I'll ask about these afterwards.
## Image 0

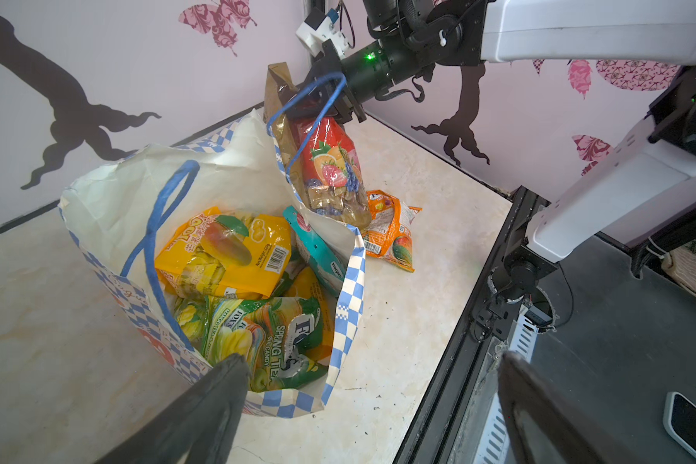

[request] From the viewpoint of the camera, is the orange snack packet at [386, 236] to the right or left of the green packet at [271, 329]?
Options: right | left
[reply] right
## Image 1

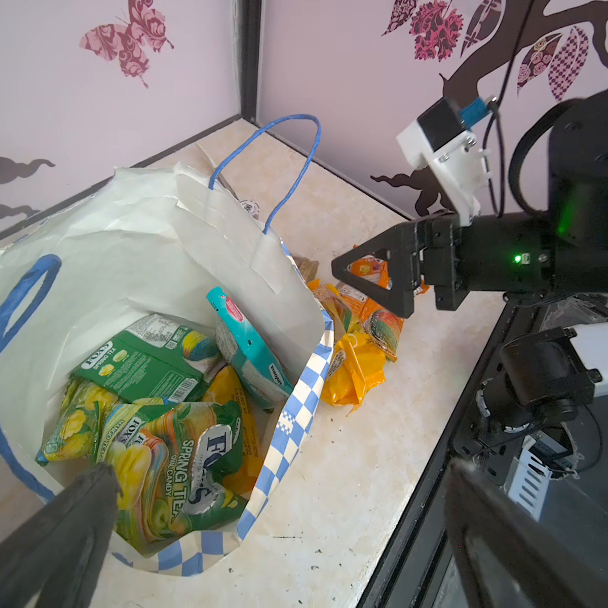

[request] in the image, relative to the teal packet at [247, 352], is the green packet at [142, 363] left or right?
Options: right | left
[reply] left
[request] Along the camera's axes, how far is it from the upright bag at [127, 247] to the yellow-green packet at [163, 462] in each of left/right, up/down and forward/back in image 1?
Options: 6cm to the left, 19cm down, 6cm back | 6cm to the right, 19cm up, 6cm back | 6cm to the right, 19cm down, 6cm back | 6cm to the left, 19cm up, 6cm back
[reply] 6cm to the right, 19cm down, 6cm back
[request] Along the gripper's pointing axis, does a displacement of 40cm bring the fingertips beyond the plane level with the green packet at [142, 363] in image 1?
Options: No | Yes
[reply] Yes
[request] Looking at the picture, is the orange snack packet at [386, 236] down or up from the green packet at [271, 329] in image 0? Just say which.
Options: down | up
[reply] up
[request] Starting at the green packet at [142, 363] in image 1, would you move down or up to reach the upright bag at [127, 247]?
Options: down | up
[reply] up
